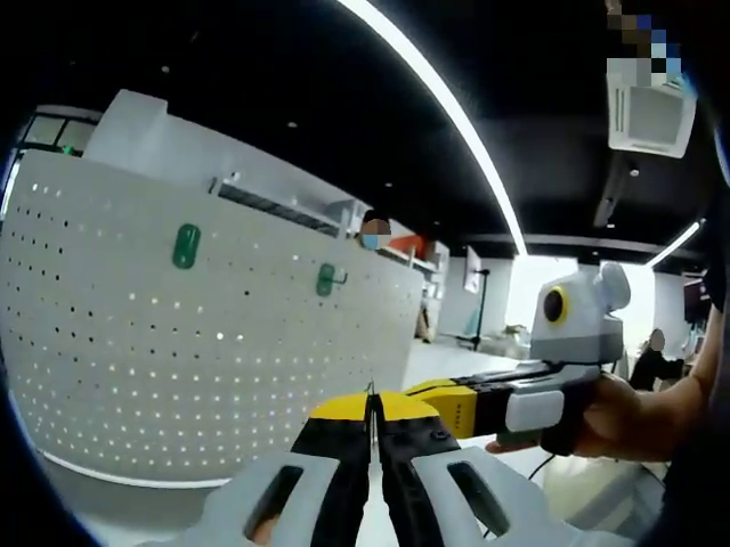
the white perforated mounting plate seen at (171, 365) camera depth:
18 cm
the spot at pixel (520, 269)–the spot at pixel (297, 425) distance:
567 cm
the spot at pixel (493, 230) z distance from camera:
425 cm
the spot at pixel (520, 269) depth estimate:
472 cm
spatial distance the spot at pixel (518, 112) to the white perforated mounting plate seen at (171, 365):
279 cm
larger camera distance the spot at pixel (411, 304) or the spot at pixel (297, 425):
the spot at pixel (411, 304)
